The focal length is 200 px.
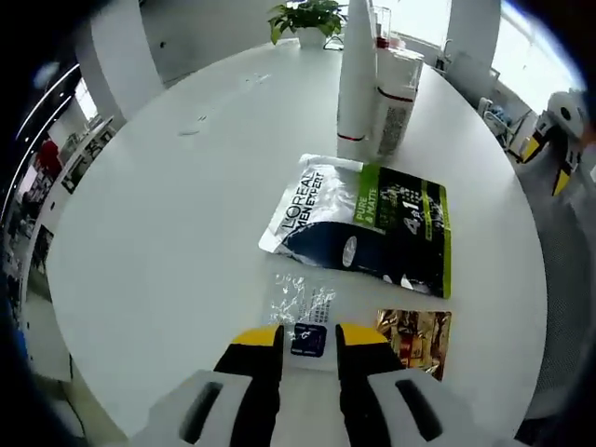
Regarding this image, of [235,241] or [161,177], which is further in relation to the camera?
[161,177]

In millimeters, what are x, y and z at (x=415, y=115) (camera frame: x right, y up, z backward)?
(186, 207, -253)

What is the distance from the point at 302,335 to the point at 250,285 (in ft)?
0.173

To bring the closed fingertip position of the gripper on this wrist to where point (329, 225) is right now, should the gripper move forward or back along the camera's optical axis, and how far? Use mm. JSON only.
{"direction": "forward", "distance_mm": 28}

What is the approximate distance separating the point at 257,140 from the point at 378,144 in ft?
0.479

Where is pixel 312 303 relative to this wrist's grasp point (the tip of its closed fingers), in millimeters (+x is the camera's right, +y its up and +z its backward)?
(6, 4, -8)

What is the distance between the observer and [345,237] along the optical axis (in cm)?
14.7

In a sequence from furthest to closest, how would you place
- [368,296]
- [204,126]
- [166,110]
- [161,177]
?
[166,110]
[204,126]
[161,177]
[368,296]

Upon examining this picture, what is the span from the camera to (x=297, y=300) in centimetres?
13.3

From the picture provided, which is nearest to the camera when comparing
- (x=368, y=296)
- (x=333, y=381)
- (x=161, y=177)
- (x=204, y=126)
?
(x=333, y=381)

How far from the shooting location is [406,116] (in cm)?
13.1

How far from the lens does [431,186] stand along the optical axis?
0.170m

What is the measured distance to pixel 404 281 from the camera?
0.132m

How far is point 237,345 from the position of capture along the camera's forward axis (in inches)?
3.38

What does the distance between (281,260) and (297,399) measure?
106 millimetres

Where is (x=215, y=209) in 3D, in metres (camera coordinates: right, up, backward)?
(-0.088, 0.025, -0.173)

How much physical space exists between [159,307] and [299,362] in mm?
129

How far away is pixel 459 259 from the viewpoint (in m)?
0.139

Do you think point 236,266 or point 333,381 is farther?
point 236,266

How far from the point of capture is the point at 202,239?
0.521 ft

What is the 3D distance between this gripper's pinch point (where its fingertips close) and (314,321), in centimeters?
1.1

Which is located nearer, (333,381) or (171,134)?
(333,381)

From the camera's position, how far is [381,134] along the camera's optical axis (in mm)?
148

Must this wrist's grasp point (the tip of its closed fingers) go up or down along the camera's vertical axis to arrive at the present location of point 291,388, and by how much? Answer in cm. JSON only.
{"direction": "down", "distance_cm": 5.3}

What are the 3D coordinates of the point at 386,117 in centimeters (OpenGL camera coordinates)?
(6.5, 9.7, -13.2)

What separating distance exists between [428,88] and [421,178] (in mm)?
455

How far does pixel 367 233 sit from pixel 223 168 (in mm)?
169
